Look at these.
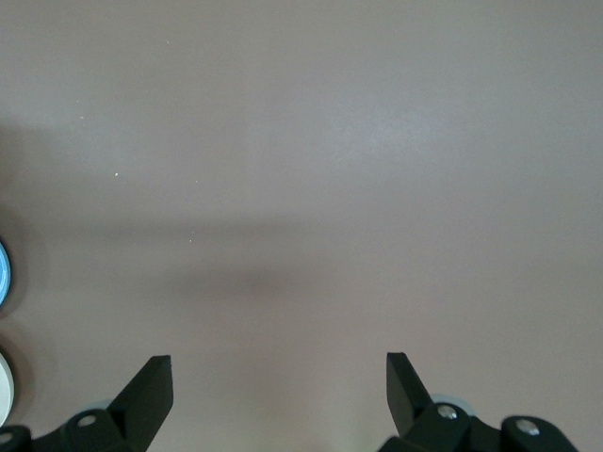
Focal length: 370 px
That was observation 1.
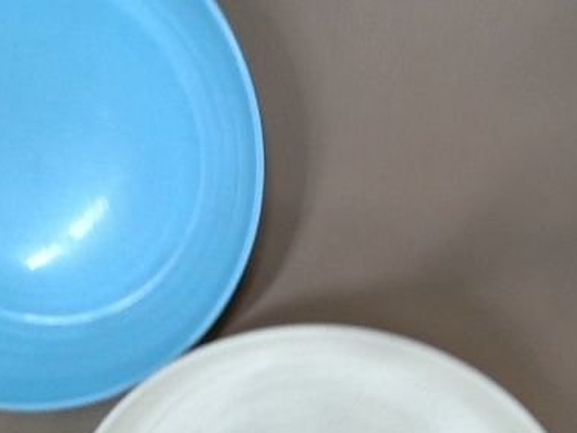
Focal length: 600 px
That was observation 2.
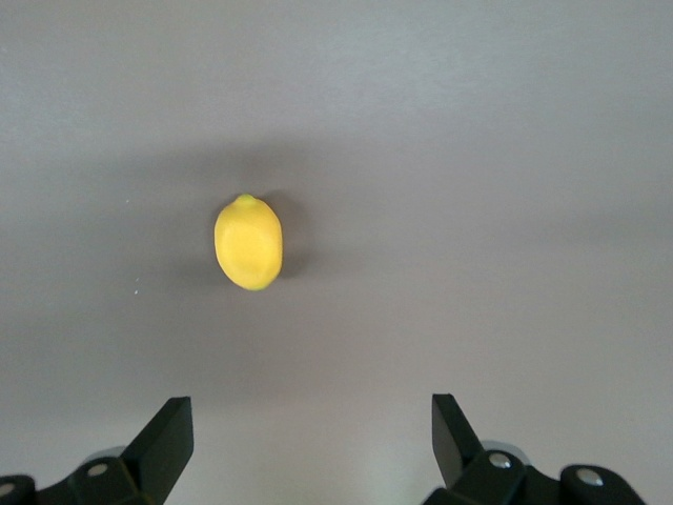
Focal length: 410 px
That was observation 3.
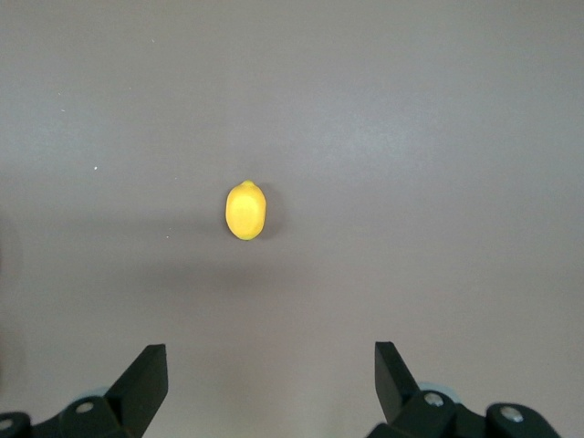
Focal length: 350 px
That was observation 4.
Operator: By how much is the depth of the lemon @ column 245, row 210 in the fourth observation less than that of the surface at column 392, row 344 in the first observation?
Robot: 8.5 centimeters
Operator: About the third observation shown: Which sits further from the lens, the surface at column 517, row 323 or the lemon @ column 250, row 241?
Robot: the surface at column 517, row 323
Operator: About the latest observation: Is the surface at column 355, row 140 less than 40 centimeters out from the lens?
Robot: no
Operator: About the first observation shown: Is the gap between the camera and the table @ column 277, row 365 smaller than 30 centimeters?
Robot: no
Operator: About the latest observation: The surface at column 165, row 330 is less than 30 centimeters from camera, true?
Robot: no
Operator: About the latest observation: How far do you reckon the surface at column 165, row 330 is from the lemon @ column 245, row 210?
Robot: 26.6 centimeters
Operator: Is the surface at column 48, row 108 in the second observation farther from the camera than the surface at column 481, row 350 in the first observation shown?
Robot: no
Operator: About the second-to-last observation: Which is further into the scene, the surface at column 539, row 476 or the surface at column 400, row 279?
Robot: the surface at column 400, row 279
